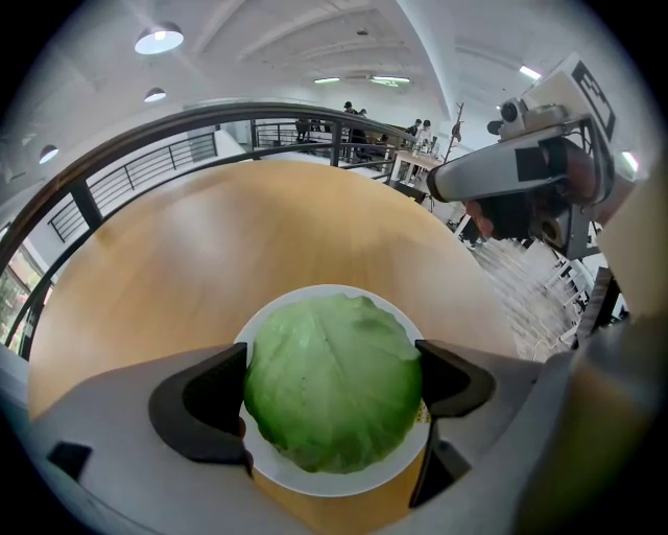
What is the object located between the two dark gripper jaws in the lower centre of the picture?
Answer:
A green cabbage
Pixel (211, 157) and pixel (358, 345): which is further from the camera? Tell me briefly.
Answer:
Of pixel (211, 157) and pixel (358, 345), the more distant from the viewpoint is pixel (211, 157).
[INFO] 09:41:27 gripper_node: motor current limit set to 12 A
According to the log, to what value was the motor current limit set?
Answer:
12 A
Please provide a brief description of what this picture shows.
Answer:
A gripper's jaws are positioned on either side of a green cabbage on a white plate, which rests on a round wooden table beside a dark railing in a bright indoor space.
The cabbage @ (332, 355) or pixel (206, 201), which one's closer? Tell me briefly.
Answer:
Measured from the camera, the closer of pixel (206, 201) and the cabbage @ (332, 355) is the cabbage @ (332, 355).
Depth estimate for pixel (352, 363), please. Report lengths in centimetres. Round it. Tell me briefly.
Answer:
The distance between the lens and pixel (352, 363) is 7 centimetres.
